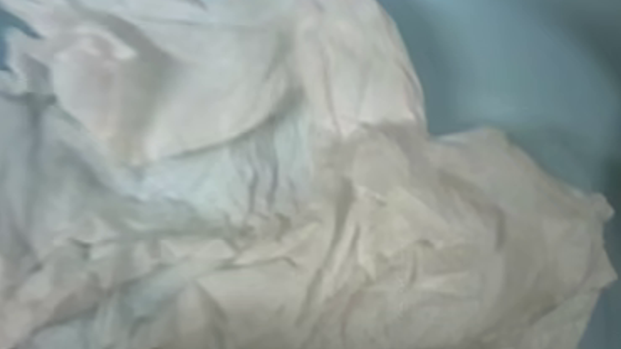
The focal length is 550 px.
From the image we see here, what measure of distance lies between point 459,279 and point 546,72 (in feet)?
0.166

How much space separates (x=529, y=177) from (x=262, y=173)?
0.167ft

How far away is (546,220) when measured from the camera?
0.313 feet

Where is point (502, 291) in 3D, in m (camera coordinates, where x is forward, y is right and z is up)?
(0.093, 0.034, -0.021)

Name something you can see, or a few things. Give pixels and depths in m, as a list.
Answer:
- crumpled white napkin (274, 269): 0.099 m

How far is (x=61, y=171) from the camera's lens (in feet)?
0.330

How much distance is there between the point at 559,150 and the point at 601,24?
2.7 cm

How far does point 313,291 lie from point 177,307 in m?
0.024

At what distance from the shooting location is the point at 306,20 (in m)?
0.106

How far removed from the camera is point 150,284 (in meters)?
0.101

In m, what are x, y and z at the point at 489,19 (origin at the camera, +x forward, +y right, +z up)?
(0.114, 0.038, 0.033)

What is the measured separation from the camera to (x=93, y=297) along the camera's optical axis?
99mm

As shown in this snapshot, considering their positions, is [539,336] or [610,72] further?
[610,72]

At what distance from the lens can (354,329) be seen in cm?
9.3

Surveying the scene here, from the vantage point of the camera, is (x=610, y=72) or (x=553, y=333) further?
(x=610, y=72)

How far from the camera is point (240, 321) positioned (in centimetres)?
9.6

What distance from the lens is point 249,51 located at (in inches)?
4.15
